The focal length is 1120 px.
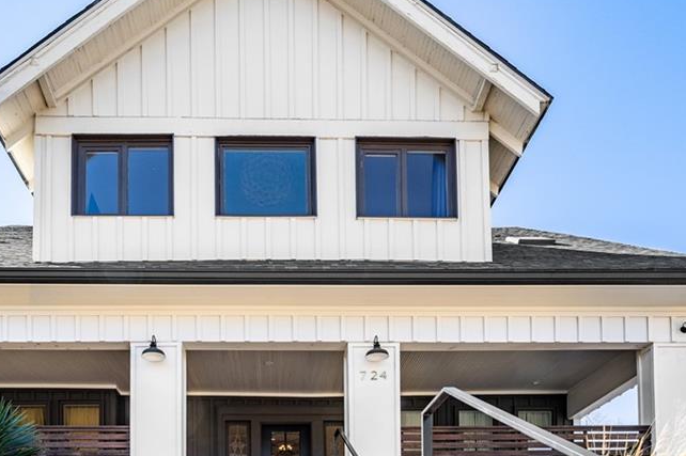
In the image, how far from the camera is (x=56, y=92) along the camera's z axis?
38.8 ft

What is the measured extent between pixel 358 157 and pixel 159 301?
273 centimetres

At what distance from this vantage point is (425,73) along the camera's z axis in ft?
41.1

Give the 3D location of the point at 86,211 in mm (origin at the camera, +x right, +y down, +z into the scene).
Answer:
(-2753, -173, 11832)

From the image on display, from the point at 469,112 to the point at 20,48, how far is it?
16.0 feet

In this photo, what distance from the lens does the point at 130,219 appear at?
11.8 meters

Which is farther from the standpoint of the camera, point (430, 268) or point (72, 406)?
point (72, 406)

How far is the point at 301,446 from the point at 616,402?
4648 millimetres

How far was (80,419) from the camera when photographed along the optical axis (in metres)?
15.5

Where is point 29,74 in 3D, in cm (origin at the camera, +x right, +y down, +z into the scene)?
(-317, -156, 1112)

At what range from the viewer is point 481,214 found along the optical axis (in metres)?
12.2

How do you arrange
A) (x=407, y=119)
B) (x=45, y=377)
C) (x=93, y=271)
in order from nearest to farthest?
(x=93, y=271) < (x=407, y=119) < (x=45, y=377)

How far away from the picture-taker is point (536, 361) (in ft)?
46.3

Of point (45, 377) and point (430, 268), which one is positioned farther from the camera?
point (45, 377)

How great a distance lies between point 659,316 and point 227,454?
682 cm

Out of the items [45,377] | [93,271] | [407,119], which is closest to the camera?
[93,271]

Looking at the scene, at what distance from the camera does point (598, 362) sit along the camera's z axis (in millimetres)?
14234

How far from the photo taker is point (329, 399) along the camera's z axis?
645 inches

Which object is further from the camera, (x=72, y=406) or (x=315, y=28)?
(x=72, y=406)

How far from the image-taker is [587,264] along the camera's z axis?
37.6 ft

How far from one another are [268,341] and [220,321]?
538 mm

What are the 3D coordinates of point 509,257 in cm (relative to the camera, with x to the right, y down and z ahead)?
(179, 32, 1222)

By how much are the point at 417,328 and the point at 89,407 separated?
5920 mm
